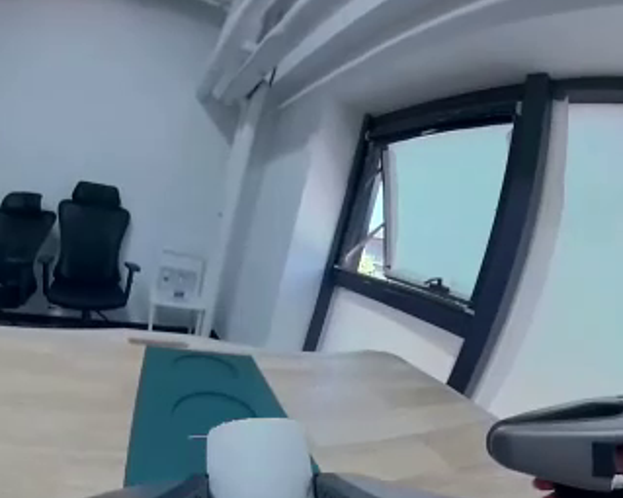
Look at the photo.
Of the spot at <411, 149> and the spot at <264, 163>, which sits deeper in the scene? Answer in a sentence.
Between the spot at <264, 163> and the spot at <411, 149>, the one that lies farther from the camera is the spot at <264, 163>.

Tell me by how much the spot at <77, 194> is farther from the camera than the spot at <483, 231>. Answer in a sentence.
The difference in camera distance, the spot at <77, 194> minus the spot at <483, 231>, is 0.55 m.

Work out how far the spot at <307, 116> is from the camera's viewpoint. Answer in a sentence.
The range from the camera to the spot at <307, 116> is 1.81 m.

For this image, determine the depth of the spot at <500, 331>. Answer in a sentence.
From the viewpoint of this photo, the spot at <500, 331> is 0.92 m away.

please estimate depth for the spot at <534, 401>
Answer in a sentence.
Judging by eye, the spot at <534, 401> is 0.79 m from the camera.

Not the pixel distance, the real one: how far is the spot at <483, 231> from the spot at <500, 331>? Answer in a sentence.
The estimated distance from the spot at <500, 331> to the spot at <483, 231> is 0.50 m.

